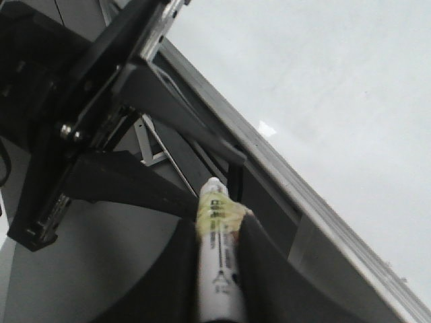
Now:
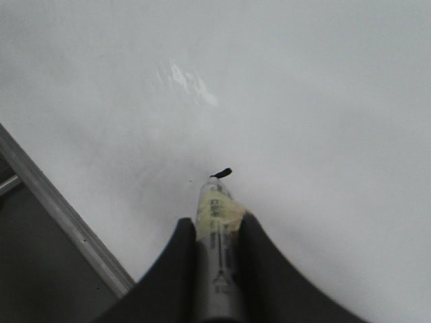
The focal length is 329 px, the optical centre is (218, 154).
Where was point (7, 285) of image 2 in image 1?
[95, 266]
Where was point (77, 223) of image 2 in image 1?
[256, 135]
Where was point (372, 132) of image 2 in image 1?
out of view
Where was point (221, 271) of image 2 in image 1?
moved
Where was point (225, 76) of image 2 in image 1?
[411, 18]
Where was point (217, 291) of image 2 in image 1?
moved
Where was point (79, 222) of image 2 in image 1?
[257, 134]
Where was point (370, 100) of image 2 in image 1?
out of view
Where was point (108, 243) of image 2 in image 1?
[281, 147]
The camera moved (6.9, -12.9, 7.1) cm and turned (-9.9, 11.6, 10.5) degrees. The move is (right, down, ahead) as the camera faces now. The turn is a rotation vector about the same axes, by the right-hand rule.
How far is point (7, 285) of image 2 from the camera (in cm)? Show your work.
Same point in image 1: (95, 266)
Lens distortion: small
Corrected for the turn = (95, 266) rotated by (9.9, -11.6, -10.5) degrees = (40, 240)
Parallax in y = 240 - 285 = -45 px
Pixels from centre = 240 - 154 = 86 px
Depth = (focal length * move down - pixels from centre * move ahead) / parallax = (329 * (-12.9) - 86 * 7.1) / (-45) = (-4244.1 - 610.6) / (-45) = -4854.7 / (-45) = 107.9 cm
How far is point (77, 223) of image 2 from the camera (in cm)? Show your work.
Same point in image 1: (256, 135)
Lens distortion: small
Corrected for the turn = (256, 135) rotated by (9.9, -11.6, -10.5) degrees = (180, 76)
Parallax in y = 76 - 223 = -147 px
Pixels from centre = 76 - 154 = -78 px
Depth = (focal length * move down - pixels from centre * move ahead) / parallax = (329 * (-12.9) - (-78) * 7.1) / (-147) = (-4244.1 - (-553.8)) / (-147) = -3690.3 / (-147) = 25.1 cm
